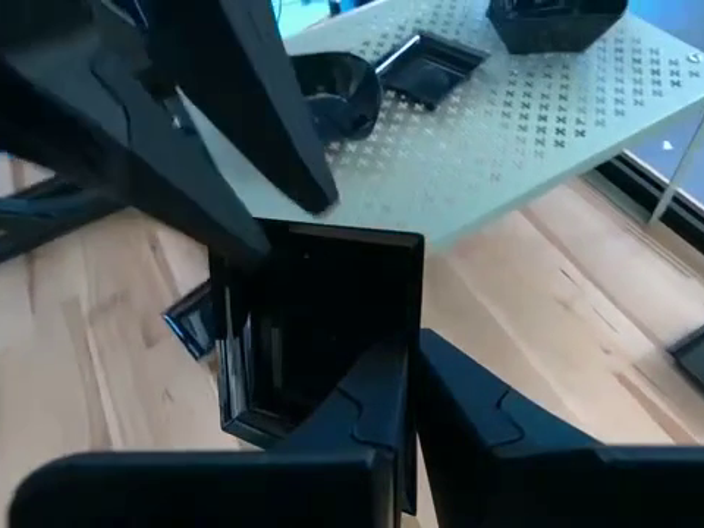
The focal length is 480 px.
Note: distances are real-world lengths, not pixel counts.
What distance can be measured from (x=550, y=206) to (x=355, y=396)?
42.1cm

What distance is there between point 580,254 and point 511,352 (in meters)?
0.116

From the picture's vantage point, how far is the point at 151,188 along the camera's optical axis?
101mm

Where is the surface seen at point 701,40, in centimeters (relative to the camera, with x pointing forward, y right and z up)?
(188.0, 144.0, 92.1)

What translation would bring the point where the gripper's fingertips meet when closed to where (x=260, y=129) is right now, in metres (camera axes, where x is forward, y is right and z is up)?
(0.010, -0.037, 0.052)

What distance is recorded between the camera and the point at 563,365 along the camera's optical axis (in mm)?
355

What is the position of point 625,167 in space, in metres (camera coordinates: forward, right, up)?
(0.434, 0.257, 0.090)

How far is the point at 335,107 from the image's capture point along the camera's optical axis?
0.964ft

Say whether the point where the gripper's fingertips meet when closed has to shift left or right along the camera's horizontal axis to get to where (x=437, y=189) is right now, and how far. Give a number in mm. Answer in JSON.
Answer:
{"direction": "right", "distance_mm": 35}

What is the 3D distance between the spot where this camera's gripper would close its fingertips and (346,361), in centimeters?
2.0

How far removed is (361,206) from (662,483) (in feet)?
0.798

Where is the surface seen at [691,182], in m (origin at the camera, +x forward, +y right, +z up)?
(1.484, 1.101, 0.264)

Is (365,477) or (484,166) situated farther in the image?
(484,166)

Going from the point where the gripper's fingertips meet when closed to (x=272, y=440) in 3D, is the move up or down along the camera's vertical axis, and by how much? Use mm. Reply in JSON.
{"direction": "down", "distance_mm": 27}

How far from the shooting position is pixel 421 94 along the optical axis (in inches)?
12.14

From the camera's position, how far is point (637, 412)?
32.9cm

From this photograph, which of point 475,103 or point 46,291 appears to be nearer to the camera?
point 475,103

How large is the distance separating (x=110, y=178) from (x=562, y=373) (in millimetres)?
342

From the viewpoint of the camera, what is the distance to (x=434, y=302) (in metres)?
0.402

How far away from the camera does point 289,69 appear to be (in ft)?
0.375

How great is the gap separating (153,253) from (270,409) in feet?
1.267

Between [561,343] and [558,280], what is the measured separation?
58 mm

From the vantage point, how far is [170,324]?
1.351 ft

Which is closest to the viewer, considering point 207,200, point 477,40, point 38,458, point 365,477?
point 365,477

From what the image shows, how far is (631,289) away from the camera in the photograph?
382mm

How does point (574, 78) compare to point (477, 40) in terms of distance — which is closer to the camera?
point (574, 78)

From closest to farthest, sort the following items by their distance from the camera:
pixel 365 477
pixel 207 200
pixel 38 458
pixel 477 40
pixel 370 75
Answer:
pixel 365 477
pixel 207 200
pixel 370 75
pixel 477 40
pixel 38 458
